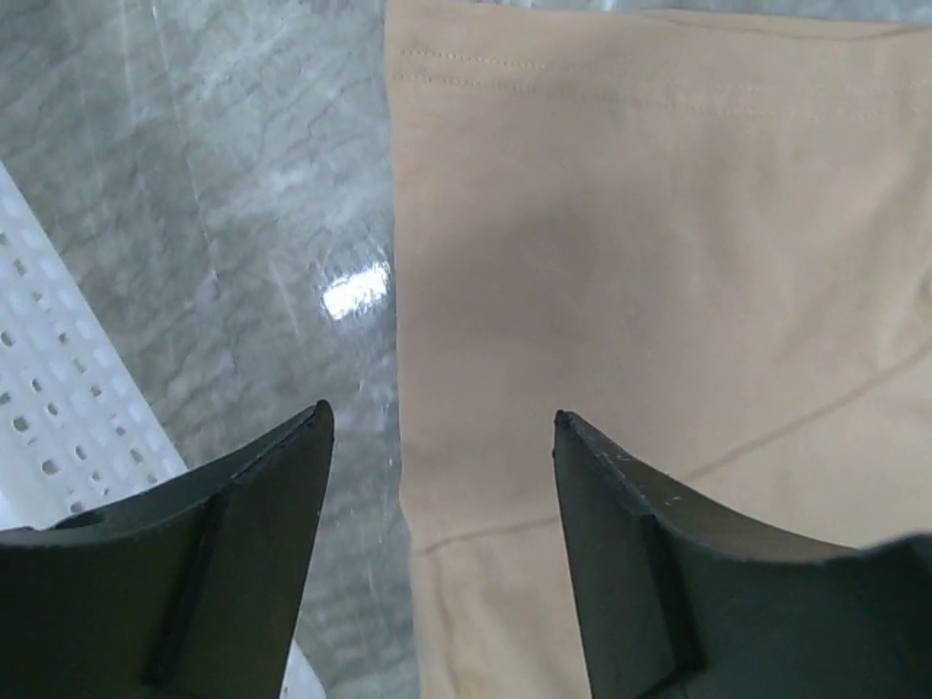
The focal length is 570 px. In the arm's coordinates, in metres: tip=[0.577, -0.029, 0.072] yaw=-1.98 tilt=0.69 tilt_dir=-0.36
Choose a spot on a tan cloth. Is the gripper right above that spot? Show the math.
Tan cloth: at (664, 233)
Where the gripper would land: (455, 374)
Error right in the picture ≈ 0.069 m
Error up in the picture ≈ 0.049 m
Picture right, in the arm's axes = (cos(yaw), sin(yaw)) = (cos(-1.98), sin(-1.98)) = (-0.398, -0.917)
Picture up, in the arm's axes = (-sin(yaw), cos(yaw)) = (0.917, -0.398)
Move = error right × picture right + error up × picture up = 0.069 × (-0.398, -0.917) + 0.049 × (0.917, -0.398) = (0.017, -0.083) m
Goal = tip + move = (0.577, -0.029) + (0.017, -0.083) = (0.594, -0.112) m
Length of the move = √(0.017² + (-0.083)²) = 0.085 m
Lined up (within 0.02 m)? 0.085 ≥ 0.02, so no
